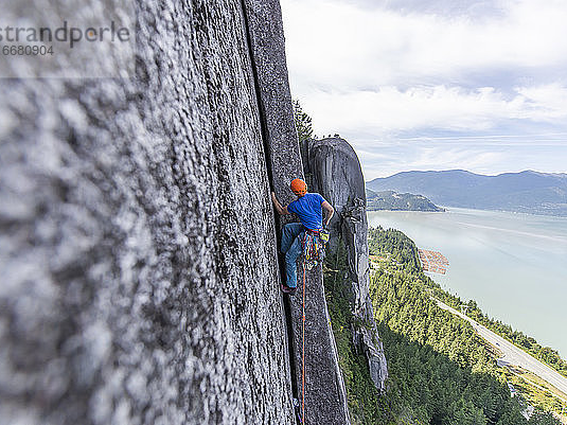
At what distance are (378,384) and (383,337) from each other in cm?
1325

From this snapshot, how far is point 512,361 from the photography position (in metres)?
44.8

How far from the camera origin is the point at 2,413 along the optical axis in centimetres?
39

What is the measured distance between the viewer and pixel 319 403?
4470mm

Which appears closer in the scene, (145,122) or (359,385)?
(145,122)

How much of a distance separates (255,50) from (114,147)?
3.59 metres

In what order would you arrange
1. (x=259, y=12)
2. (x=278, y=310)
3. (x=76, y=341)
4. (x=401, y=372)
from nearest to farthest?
(x=76, y=341), (x=278, y=310), (x=259, y=12), (x=401, y=372)

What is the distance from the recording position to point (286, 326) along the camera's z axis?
3.77 meters

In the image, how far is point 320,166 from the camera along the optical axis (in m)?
10.8

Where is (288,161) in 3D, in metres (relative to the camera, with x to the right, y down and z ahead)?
(0.08, -0.74, 4.15)

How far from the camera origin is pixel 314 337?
432 cm

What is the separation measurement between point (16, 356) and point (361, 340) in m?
13.4

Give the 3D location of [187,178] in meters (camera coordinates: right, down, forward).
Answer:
(-0.33, -0.12, 0.99)

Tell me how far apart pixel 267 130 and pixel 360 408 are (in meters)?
9.73

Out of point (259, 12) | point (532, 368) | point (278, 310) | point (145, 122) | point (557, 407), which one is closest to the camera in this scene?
point (145, 122)

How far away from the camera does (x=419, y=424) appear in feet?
50.0

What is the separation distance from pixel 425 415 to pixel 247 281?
26103 mm

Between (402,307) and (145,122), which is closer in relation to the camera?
(145,122)

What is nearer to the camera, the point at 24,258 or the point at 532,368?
the point at 24,258

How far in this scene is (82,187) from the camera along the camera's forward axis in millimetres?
566

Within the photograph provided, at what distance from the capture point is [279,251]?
372cm

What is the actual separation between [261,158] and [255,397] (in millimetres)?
2109

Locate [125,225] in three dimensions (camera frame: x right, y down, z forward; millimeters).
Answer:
(-362, 29, 669)
